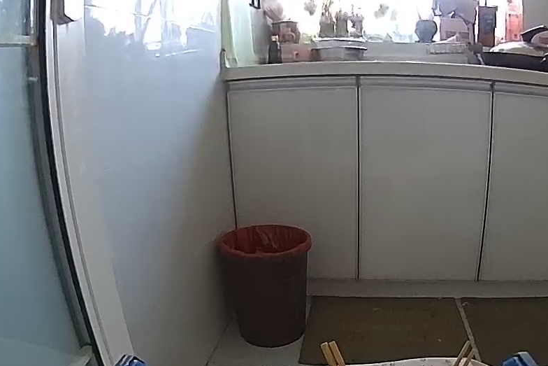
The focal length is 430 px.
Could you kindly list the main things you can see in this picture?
Bin, cupboards, countertop with kitchen items, window, floor mats, wall
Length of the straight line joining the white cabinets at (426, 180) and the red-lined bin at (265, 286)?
0.57 metres
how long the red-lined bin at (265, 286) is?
0.37 metres
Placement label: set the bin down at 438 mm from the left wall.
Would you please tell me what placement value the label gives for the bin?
The label gives a placement value of 438 mm from the left wall.
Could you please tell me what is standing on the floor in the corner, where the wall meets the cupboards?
A trash bin
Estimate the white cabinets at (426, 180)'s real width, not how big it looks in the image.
0.39 metres
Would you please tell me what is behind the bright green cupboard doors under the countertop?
The cupboard doors are white, and they're closed.
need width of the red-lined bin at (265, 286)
0.24 metres
